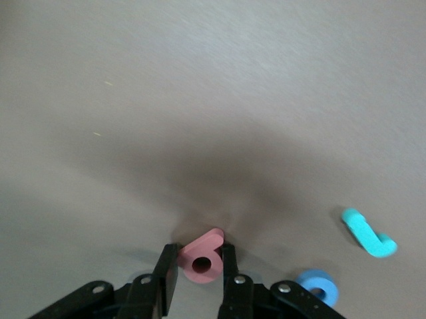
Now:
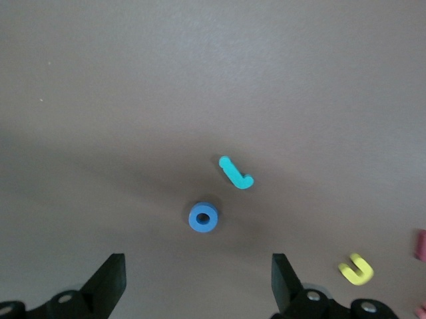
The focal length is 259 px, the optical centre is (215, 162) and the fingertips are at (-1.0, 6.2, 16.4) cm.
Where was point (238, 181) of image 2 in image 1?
[373, 246]
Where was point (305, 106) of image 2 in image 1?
out of view
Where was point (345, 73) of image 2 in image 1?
out of view
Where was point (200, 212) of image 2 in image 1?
[314, 286]
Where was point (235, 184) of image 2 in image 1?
[369, 250]
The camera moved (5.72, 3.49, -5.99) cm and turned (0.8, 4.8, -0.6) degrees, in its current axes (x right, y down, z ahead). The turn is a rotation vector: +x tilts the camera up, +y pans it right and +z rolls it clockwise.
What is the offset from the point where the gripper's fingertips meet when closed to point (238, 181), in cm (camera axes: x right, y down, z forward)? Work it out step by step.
Match in image 1: (373, 246)
Lens distortion: small
Without the rotation = (373, 246) rotated by (-0.8, -4.8, 0.6) degrees = (344, 248)
Parallax in x = 344 - 238 = 106 px
Pixels from centre = 344 - 215 = 129 px
Depth = (focal length * move right - pixels from centre * move ahead) / parallax = (259 * 5.72 - 129 * (-5.99)) / 106 = (1481.48 - (-772.71)) / 106 = 2254.19 / 106 = 21.3 cm
Right of the camera = (x - centre x) * depth / focal length = (238 - 215) * 21.3 / 259 = 1.9 cm
Down from the camera = (y - centre y) * depth / focal length = (181 - 162) * 21.3 / 259 = 1.6 cm
From the fingertips = (right, down, depth) - fingertips = (1.9, 1.6, 21.3) - (-1.0, 6.2, 16.4) = (2.9, -4.6, 4.9) cm
Between the fingers? no
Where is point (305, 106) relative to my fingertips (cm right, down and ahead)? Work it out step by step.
Match in image 1: out of view, so can't triangulate
Depth by eye ~ 20.6 cm
Right of the camera = (x - centre x) * depth / focal length = (305 - 215) * 20.6 / 259 = 7.2 cm
Down from the camera = (y - centre y) * depth / focal length = (106 - 162) * 20.6 / 259 = -4.5 cm
From the fingertips = (right, down, depth) - fingertips = (7.2, -4.5, 20.6) - (-1.0, 6.2, 16.4) = (8.2, -10.7, 4.2) cm
Between the fingers? no
